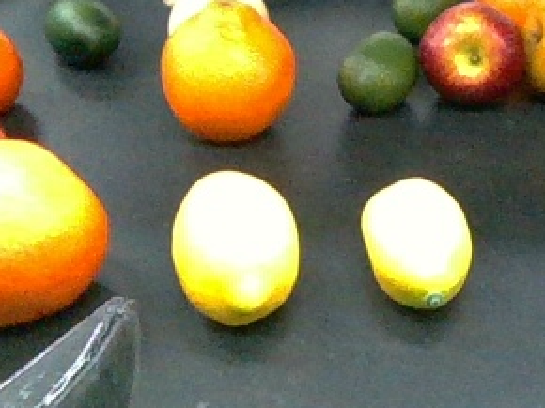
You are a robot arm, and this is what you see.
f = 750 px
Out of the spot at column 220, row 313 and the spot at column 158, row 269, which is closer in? the spot at column 220, row 313
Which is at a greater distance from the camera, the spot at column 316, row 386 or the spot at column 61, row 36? the spot at column 61, row 36
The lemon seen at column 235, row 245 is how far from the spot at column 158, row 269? 3.3 inches
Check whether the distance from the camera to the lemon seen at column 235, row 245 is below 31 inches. yes
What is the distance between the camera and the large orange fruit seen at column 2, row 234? 15.0 inches
